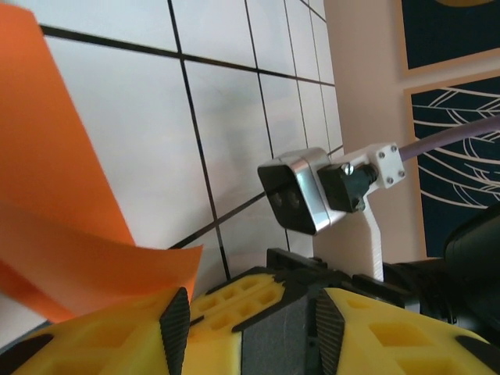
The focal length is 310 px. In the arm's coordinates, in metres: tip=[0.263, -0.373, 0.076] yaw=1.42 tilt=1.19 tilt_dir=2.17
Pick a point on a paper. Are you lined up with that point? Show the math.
Paper: pixel (55, 203)
Spot straight below the gripper: (108, 290)
Error right in the image ≈ -0.027 m
Error up in the image ≈ 0.032 m
Image right, in the arm's axes = (cos(yaw), sin(yaw)) = (cos(1.42), sin(1.42)) = (0.150, 0.989)
Image up, in the arm's axes = (-sin(yaw), cos(yaw)) = (-0.989, 0.150)
Move = error right × image right + error up × image up = -0.027 × (0.150, 0.989) + 0.032 × (-0.989, 0.150) = (-0.036, -0.022) m
Target = tip + move = (0.263, -0.373) + (-0.036, -0.022) = (0.227, -0.395) m
Length of the move = √((-0.036)² + (-0.022)²) = 0.042 m
Lined up (within 0.02 m)? 0.042 ≥ 0.02, so no
